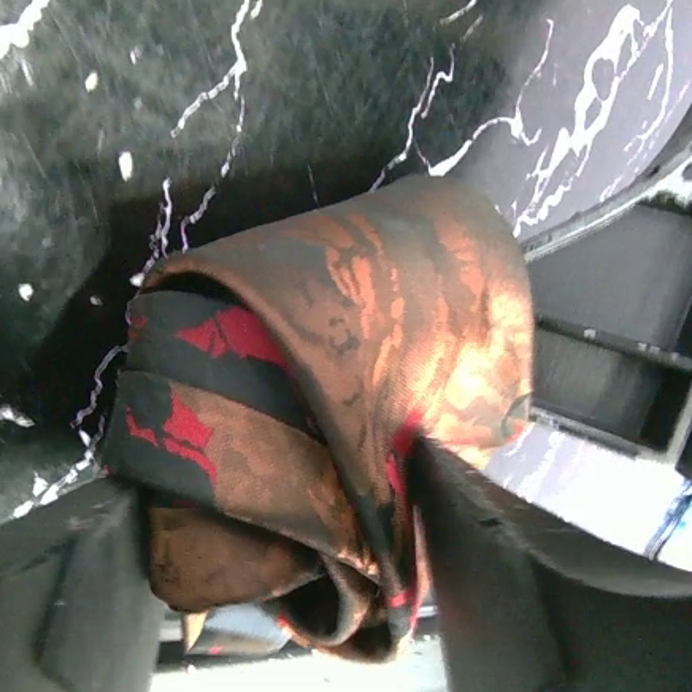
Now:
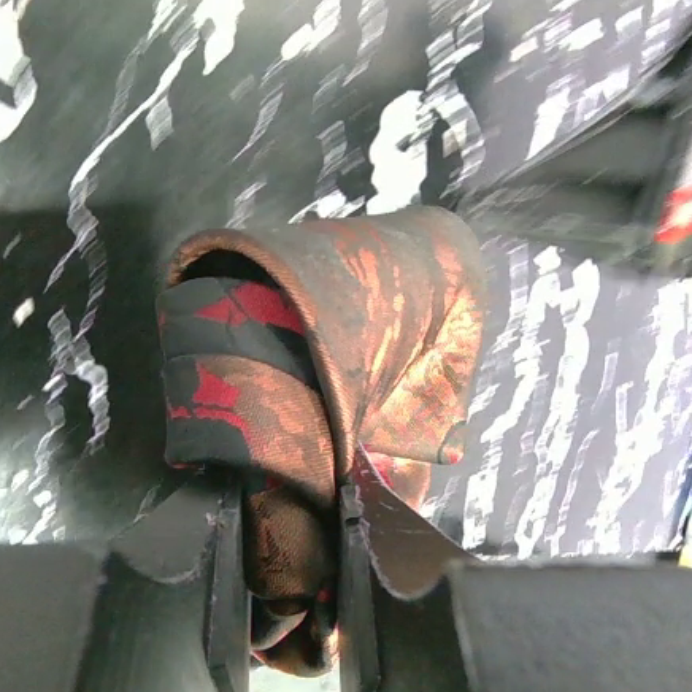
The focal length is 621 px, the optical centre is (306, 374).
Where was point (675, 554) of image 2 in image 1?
hidden
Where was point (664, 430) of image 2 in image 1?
hidden
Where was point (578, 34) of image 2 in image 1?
out of view
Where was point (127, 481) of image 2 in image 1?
hidden
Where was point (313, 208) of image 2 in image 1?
[500, 123]
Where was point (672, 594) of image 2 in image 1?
on the gripper
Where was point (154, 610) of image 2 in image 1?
on the gripper
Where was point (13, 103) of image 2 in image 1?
out of view
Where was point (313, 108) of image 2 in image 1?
out of view
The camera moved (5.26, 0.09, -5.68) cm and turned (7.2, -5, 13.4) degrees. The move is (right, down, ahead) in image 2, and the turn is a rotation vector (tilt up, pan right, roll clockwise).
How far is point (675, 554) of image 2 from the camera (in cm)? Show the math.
Same point in image 1: hidden, so can't triangulate
Depth by eye ≈ 55.7 cm
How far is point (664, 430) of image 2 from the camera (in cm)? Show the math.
Same point in image 1: hidden, so can't triangulate
Depth by eye ≈ 48.7 cm
